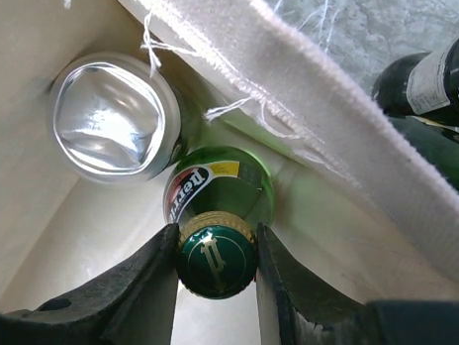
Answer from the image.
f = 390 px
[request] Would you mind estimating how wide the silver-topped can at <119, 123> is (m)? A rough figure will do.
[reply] ~0.06 m
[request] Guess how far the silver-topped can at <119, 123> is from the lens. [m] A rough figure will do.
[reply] ~0.15 m
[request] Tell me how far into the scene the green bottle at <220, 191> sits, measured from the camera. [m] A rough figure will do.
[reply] ~0.18 m
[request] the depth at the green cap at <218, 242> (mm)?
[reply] ~126 mm
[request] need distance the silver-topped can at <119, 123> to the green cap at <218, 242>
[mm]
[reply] ~66 mm
